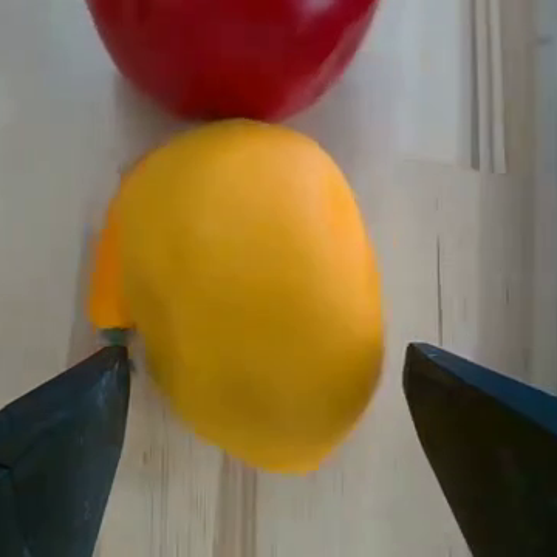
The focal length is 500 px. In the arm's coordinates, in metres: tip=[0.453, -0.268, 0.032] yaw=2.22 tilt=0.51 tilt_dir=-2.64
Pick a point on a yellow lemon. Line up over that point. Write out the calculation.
Yellow lemon: pixel (248, 294)
Going straight down, the gripper lands at: (277, 365)
Error right in the image ≈ -0.008 m
Error up in the image ≈ 0.015 m
Image right, in the arm's axes = (cos(yaw), sin(yaw)) = (cos(2.22), sin(2.22)) = (-0.605, 0.797)
Image up, in the arm's axes = (-sin(yaw), cos(yaw)) = (-0.797, -0.605)
Move = error right × image right + error up × image up = -0.008 × (-0.605, 0.797) + 0.015 × (-0.797, -0.605) = (-0.007, -0.015) m
Goal = tip + move = (0.453, -0.268) + (-0.007, -0.015) = (0.446, -0.283) m
Length of the move = √((-0.007)² + (-0.015)²) = 0.017 m
Lined up before moving (within 0.02 m)? 0.017 < 0.02, so yes
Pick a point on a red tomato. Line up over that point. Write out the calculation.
Red tomato: pixel (232, 45)
Going straight down, the gripper lands at: (277, 365)
Error right in the image ≈ -0.012 m
Error up in the image ≈ 0.064 m
Image right, in the arm's axes = (cos(yaw), sin(yaw)) = (cos(2.22), sin(2.22)) = (-0.605, 0.797)
Image up, in the arm's axes = (-sin(yaw), cos(yaw)) = (-0.797, -0.605)
Move = error right × image right + error up × image up = -0.012 × (-0.605, 0.797) + 0.064 × (-0.797, -0.605) = (-0.044, -0.048) m
Goal = tip + move = (0.453, -0.268) + (-0.044, -0.048) = (0.409, -0.316) m
Length of the move = √((-0.044)² + (-0.048)²) = 0.065 m
Lined up before moving (within 0.02 m)? 0.065 ≥ 0.02, so no
